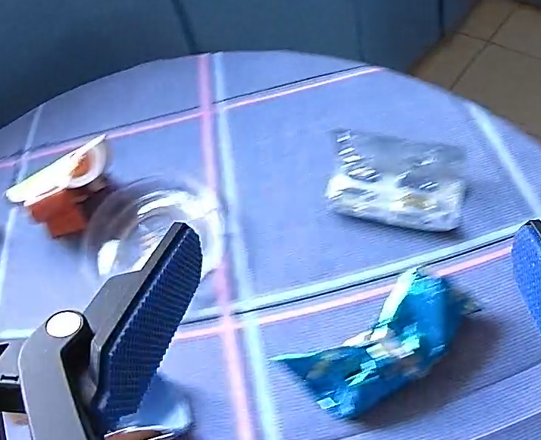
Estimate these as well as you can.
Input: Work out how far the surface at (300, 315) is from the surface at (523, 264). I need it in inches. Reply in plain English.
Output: distance from the surface at (300, 315) to the surface at (523, 264) is roughly 5.5 inches
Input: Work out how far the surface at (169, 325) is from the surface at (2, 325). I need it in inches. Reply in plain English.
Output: distance from the surface at (169, 325) to the surface at (2, 325) is roughly 8.9 inches
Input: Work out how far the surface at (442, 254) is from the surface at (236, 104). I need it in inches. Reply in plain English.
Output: distance from the surface at (442, 254) to the surface at (236, 104) is roughly 7.0 inches
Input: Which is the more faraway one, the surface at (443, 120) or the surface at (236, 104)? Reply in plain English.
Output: Between the surface at (443, 120) and the surface at (236, 104), the object deeper in the scene is the surface at (236, 104).
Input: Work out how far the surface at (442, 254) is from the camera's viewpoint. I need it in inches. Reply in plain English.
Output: The surface at (442, 254) sits 8.9 inches from the camera.
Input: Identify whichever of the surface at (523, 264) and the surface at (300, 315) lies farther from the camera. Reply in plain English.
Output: Checking the surface at (523, 264) against the surface at (300, 315), the farther from the camera turns out to be the surface at (300, 315).
